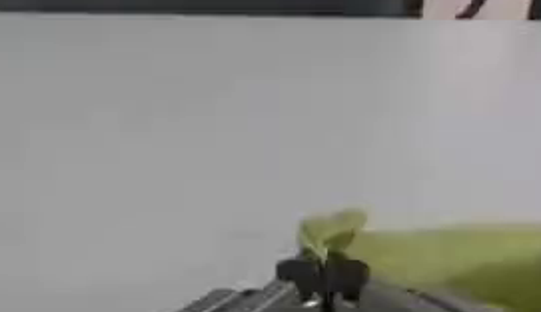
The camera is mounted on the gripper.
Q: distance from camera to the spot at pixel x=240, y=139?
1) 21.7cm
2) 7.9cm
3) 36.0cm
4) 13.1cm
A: 3)
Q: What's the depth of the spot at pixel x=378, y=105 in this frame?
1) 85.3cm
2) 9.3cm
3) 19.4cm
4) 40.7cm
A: 4)
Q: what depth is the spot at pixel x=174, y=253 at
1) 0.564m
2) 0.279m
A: 2)
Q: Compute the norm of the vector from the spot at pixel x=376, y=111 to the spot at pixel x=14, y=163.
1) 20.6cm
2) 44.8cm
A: 1)
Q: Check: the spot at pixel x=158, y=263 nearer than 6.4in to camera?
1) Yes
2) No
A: 2)
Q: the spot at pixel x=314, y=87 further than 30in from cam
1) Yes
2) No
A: 2)
